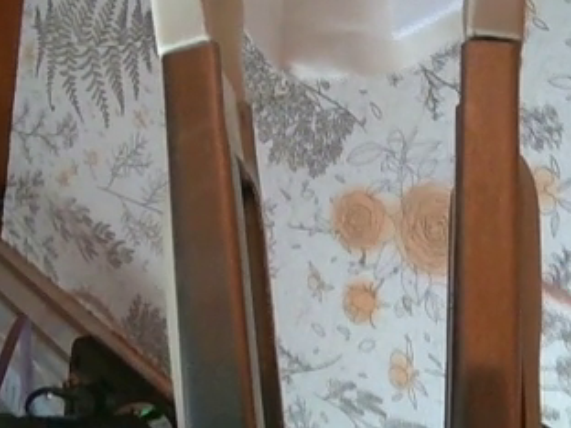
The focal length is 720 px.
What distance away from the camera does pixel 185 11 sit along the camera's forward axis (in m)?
0.08

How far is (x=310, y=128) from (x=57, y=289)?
274mm

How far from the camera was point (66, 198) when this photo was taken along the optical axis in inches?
20.15

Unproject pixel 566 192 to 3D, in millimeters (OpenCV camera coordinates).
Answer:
(105, -8, 258)

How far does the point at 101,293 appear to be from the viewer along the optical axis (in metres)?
0.49

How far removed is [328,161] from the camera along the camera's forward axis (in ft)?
1.11

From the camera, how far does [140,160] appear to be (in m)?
0.45

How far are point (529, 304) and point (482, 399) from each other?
1.2 cm

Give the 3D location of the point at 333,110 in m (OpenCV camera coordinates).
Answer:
(0.023, -0.048, 0.334)

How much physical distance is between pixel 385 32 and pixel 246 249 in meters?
0.13

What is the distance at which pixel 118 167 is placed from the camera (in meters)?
0.47

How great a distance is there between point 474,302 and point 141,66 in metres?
0.39

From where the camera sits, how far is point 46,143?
20.67 inches

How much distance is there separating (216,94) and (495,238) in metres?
0.04

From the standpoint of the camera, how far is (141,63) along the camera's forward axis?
43.8cm

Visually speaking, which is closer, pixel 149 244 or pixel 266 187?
pixel 266 187

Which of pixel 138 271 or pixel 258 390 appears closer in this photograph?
pixel 258 390

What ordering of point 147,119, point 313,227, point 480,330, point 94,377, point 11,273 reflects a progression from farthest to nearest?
point 11,273
point 94,377
point 147,119
point 313,227
point 480,330

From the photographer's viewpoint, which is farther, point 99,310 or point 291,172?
point 99,310

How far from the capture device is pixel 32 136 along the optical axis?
1.770ft

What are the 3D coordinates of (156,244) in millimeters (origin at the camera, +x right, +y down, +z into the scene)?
(-78, 18, 443)

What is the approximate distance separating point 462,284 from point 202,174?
31 millimetres

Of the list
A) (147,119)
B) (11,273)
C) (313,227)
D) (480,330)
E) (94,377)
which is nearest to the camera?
(480,330)
